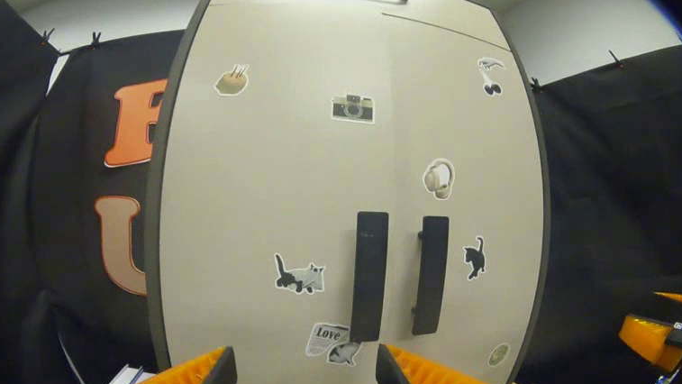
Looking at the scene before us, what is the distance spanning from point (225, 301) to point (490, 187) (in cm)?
34.9

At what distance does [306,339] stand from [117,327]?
2.386 feet

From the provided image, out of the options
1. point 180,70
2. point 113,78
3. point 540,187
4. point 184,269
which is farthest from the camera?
point 113,78

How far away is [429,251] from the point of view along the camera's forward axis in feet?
0.90

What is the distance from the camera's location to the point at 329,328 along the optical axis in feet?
0.91

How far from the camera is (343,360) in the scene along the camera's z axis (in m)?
0.27

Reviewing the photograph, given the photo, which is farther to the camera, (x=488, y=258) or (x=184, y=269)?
(x=488, y=258)

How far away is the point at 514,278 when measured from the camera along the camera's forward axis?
1.085ft

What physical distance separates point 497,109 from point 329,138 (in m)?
0.26

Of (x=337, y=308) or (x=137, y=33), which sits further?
(x=137, y=33)

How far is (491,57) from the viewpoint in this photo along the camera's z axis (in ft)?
1.25

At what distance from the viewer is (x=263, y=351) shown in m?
0.26

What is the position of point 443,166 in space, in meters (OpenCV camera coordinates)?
(0.122, -0.036, 0.327)

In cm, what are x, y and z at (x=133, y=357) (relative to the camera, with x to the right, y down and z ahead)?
(-61.6, 56.2, 56.3)

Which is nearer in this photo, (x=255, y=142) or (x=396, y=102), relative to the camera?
(x=255, y=142)

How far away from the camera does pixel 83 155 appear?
595 millimetres

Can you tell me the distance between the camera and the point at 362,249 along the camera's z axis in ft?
0.85

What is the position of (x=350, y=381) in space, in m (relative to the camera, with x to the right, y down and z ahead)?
(0.018, 0.252, 0.272)

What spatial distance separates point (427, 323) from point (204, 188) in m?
0.28

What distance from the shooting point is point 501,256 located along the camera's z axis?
328 millimetres

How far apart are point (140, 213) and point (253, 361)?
0.59 metres

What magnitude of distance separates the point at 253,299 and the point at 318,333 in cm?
8.2

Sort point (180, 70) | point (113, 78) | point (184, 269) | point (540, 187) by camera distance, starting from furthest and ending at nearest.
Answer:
point (113, 78) > point (540, 187) > point (180, 70) > point (184, 269)
